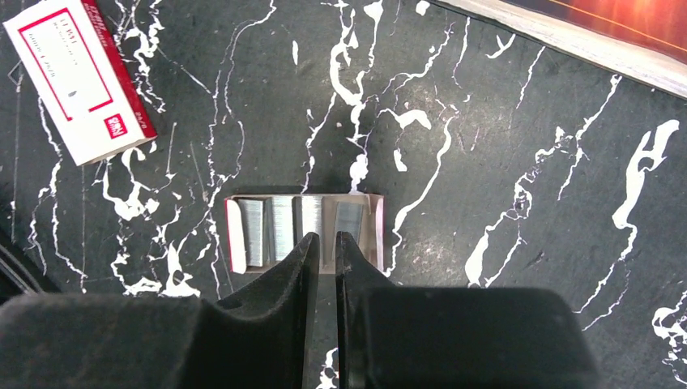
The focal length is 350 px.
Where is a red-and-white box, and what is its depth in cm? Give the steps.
Pixel: (58, 32)
Endpoints: (40, 96), (120, 59)
Size in pixels = √((120 - 40)² + (96 - 59)²) = 88 px
Physical size ≈ 4.2 cm
Distance = focal length × physical size / size in pixels = 350 × 4.2 / 88 = 16.7 cm
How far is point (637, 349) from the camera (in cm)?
18.1
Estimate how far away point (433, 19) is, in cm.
15.2
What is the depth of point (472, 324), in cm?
3.2
